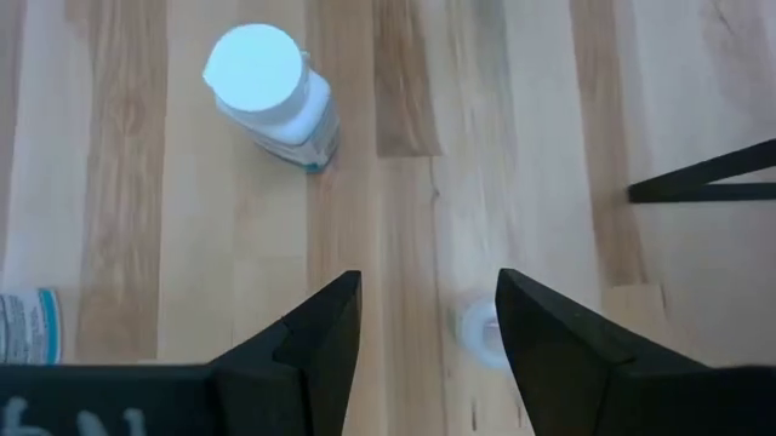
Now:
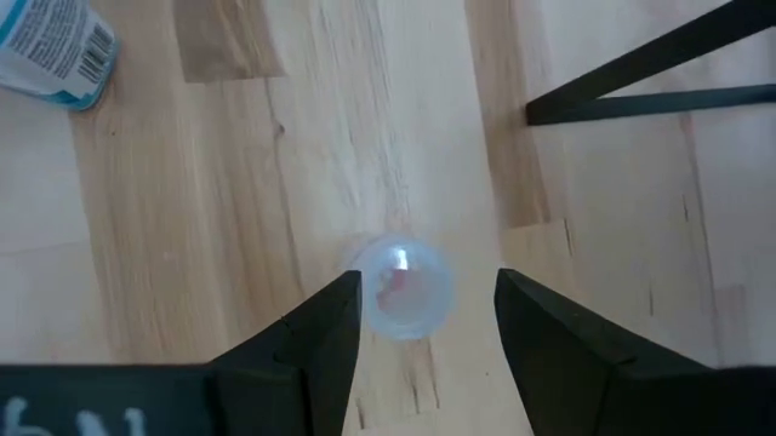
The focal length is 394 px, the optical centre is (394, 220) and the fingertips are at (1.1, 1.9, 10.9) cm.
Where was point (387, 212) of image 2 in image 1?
[508, 261]
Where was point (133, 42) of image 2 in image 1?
[348, 131]
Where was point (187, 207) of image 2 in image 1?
[368, 241]
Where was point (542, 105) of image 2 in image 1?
[644, 188]
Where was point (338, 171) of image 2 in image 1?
[474, 227]
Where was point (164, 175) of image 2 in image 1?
[357, 218]
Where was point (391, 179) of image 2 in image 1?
[513, 236]
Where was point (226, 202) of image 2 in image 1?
[394, 241]
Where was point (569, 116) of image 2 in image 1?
[669, 198]
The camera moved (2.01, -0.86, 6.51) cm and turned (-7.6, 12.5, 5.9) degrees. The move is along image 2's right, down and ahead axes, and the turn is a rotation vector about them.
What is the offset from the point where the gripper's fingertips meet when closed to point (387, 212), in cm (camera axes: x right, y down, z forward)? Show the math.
Same point in image 1: (508, 261)
Lens distortion: small
With the camera's turn undone = (508, 261) rotated by (7.6, -12.5, -5.9) degrees = (420, 201)
Disparity in x = 420 − 387 = 33 px
Pixels from centre = 420 − 394 = 26 px
Depth = (focal length × move right − pixels from centre × move ahead) / disparity = (394 × 2.01 − 26 × 6.51) / 33 = (791.94 − 169.26) / 33 = 622.68 / 33 = 18.9 cm
Right of the camera = (x − centre x) × depth / focal length = (387 − 394) × 18.9 / 394 = -0.3 cm
Down from the camera = (y − centre y) × depth / focal length = (212 − 220) × 18.9 / 394 = -0.4 cm
Offset = (right, down, depth) − fingertips = (-0.3, -0.4, 18.9) − (1.1, 1.9, 10.9) = (-1.4, -2.3, 8.0) cm
Between the fingers? no
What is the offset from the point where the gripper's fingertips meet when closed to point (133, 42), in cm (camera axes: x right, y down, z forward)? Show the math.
Same point in image 1: (348, 131)
Lens distortion: small
With the camera's turn undone = (348, 131) rotated by (7.6, -12.5, -5.9) degrees = (240, 78)
Disparity in x = 240 − 133 = 107 px
Pixels from centre = 240 − 394 = -154 px
Depth = (focal length × move right − pixels from centre × move ahead) / disparity = (394 × 2.01 − (-154) × 6.51) / 107 = (791.94 − (-1002.54)) / 107 = 1794.48 / 107 = 16.8 cm
Right of the camera = (x − centre x) × depth / focal length = (133 − 394) × 16.8 / 394 = -11.1 cm
Down from the camera = (y − centre y) × depth / focal length = (42 − 220) × 16.8 / 394 = -7.6 cm
Offset = (right, down, depth) − fingertips = (-11.1, -7.6, 16.8) − (1.1, 1.9, 10.9) = (-12.2, -9.5, 5.9) cm
Between the fingers? no
